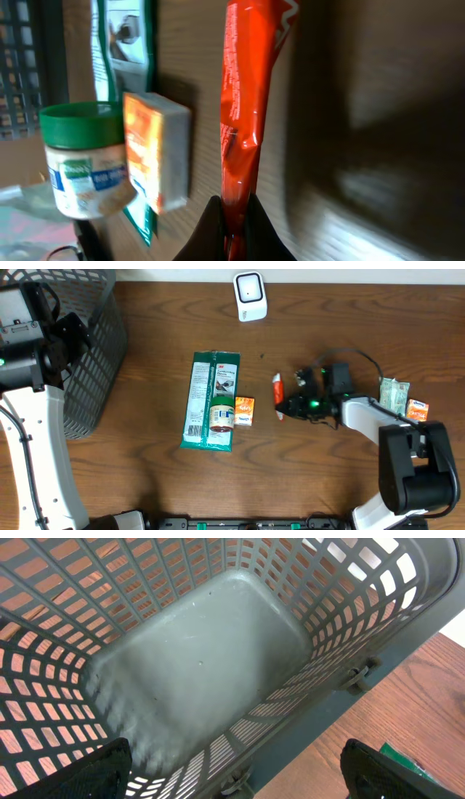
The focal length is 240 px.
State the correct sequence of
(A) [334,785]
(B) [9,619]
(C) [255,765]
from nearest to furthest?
1. (C) [255,765]
2. (B) [9,619]
3. (A) [334,785]

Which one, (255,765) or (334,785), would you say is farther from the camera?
(334,785)

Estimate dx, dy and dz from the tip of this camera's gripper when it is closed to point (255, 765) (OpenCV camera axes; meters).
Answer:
(0.014, 0.025, 0.048)

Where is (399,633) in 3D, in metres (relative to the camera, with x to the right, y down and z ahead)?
(0.117, -0.025, 0.164)

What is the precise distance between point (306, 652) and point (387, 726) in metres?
0.19

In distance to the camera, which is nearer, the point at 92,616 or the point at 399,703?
the point at 92,616

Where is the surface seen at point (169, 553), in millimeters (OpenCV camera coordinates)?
(-85, -153, 311)

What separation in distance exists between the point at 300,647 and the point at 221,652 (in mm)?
140

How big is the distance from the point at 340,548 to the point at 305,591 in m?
0.09

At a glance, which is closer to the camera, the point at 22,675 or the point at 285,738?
the point at 285,738

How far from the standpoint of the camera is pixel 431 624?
166mm

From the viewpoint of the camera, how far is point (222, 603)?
42.6 cm

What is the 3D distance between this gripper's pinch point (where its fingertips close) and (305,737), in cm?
7.1

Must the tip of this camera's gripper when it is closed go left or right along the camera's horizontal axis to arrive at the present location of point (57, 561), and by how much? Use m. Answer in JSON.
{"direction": "left", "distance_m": 0.173}

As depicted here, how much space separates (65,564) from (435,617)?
330 mm

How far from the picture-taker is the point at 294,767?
38.8cm

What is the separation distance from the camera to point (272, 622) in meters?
0.42

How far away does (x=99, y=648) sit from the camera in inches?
15.12

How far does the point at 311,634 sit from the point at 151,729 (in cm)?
31.1

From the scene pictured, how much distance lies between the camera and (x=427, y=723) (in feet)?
1.35

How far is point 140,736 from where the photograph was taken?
0.37m

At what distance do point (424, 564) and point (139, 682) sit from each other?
0.39 meters

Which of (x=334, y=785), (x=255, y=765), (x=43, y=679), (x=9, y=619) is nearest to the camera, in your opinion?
(x=255, y=765)

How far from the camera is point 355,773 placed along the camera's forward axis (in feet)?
0.28

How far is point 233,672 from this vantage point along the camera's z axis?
15.76 inches

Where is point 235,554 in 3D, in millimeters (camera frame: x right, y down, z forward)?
(3, -197, 403)

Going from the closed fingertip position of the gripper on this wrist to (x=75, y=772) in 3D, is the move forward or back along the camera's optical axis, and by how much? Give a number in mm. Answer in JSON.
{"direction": "back", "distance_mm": 27}
